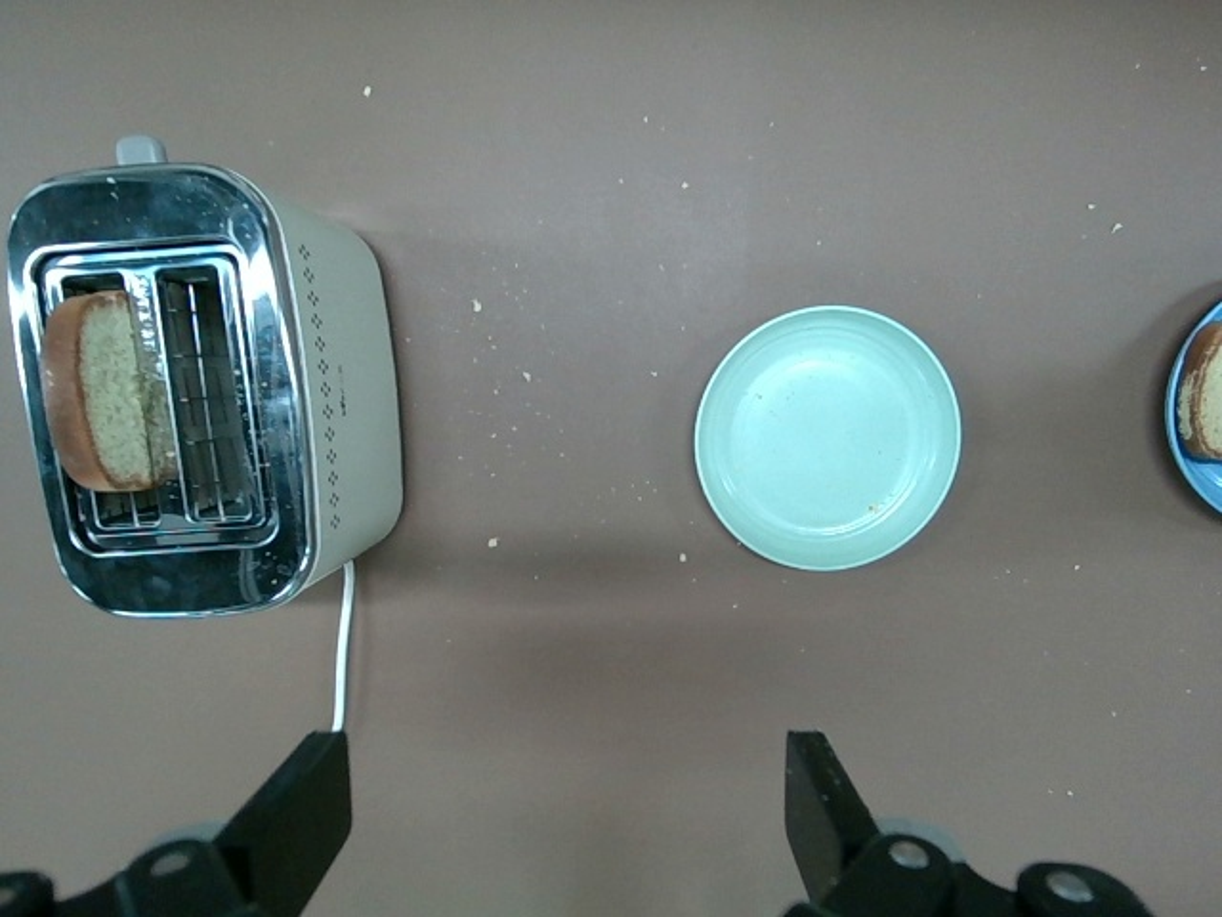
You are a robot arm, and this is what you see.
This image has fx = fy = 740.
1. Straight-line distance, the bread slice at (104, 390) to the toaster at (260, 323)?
around 8.1 cm
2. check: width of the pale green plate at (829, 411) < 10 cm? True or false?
false
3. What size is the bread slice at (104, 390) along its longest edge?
around 9.8 cm
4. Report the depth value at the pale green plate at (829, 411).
around 56.5 cm
